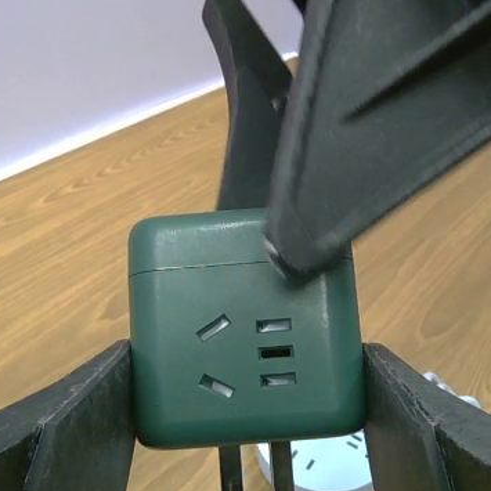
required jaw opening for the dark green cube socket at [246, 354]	53 mm
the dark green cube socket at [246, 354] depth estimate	124 mm
